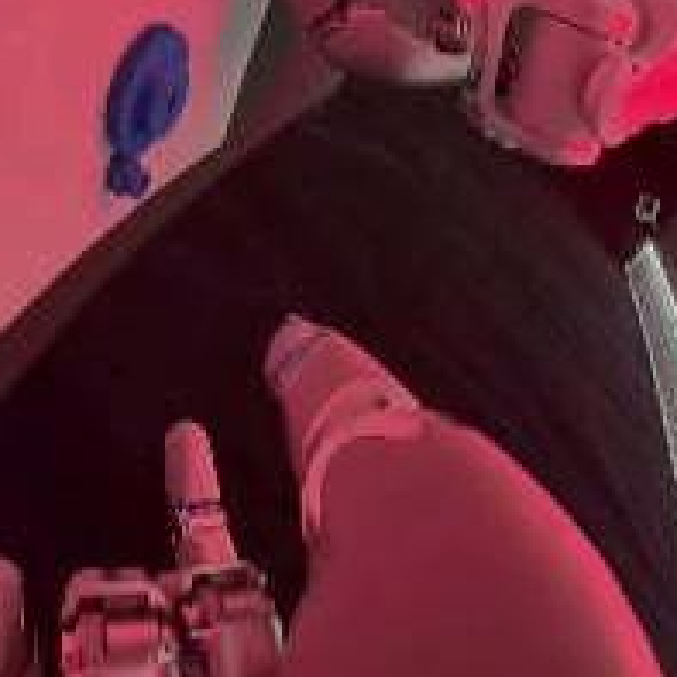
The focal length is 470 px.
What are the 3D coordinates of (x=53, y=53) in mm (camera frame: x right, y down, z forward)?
(-109, -100, 161)

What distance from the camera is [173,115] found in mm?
253

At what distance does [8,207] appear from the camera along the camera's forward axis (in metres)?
0.176

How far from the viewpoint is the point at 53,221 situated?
8.50 inches

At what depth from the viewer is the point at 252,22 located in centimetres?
33.0

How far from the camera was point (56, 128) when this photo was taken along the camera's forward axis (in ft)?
0.611

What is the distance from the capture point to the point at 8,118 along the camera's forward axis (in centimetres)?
15.3

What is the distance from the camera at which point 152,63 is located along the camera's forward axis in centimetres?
21.9

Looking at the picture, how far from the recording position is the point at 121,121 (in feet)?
0.730

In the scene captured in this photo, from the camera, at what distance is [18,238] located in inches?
7.57
